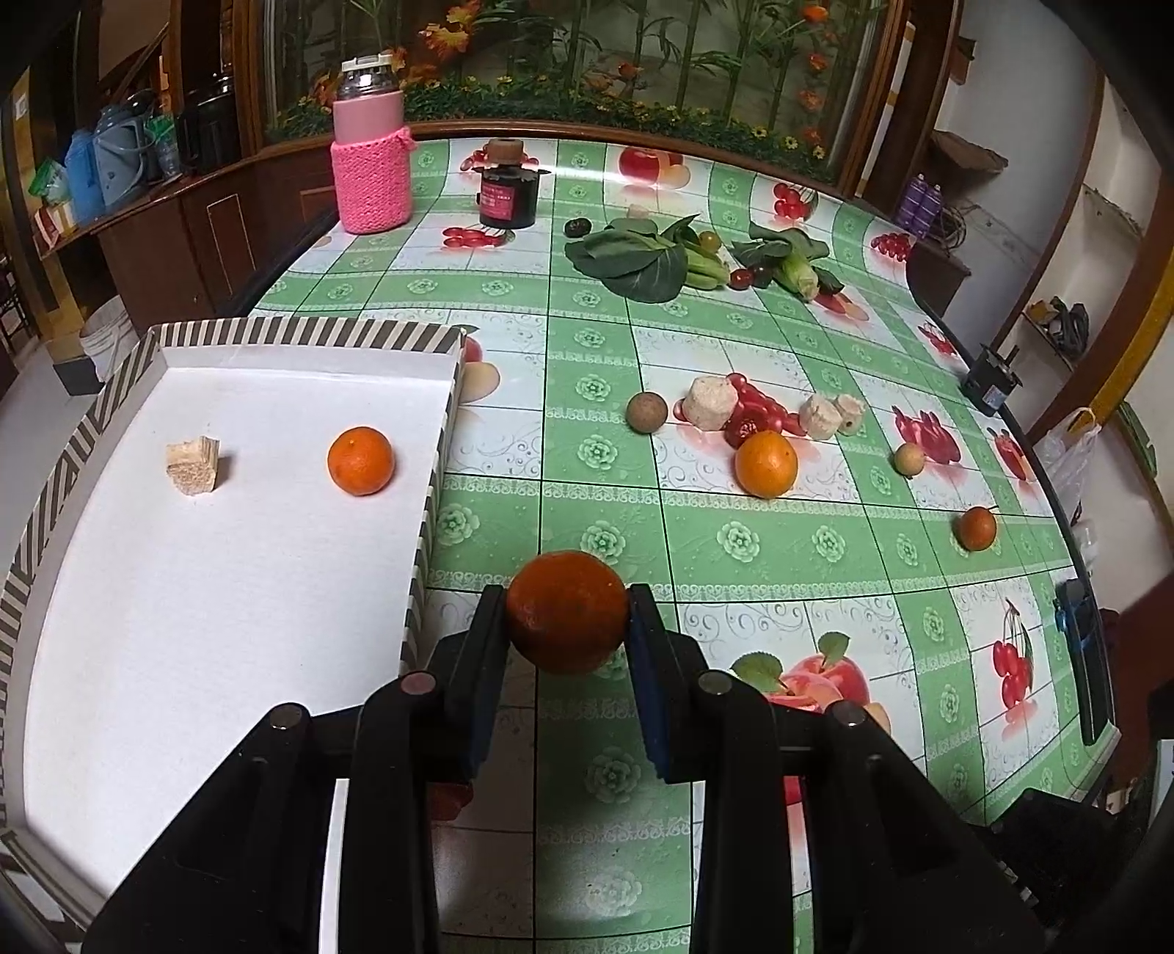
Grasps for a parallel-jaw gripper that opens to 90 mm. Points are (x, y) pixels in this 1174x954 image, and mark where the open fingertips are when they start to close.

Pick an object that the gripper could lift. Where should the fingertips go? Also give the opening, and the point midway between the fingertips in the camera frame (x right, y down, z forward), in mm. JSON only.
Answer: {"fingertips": [[606, 408], [681, 434]], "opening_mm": 43, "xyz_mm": [42, -32, 240]}

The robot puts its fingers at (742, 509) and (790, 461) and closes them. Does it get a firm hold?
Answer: Yes

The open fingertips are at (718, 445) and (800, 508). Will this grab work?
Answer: Yes

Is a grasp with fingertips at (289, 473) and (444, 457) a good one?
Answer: No

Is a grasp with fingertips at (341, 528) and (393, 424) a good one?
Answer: Yes

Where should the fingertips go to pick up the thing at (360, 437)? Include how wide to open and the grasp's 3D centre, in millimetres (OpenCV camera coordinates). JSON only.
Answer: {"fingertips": [[311, 489], [416, 453]], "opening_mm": 53, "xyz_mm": [-93, -5, 193]}

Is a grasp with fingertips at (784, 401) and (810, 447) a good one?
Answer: No

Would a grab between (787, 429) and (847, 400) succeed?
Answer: Yes

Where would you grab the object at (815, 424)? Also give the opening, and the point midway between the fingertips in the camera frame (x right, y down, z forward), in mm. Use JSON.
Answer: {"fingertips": [[782, 423], [871, 426]], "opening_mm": 88, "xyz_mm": [178, -38, 264]}

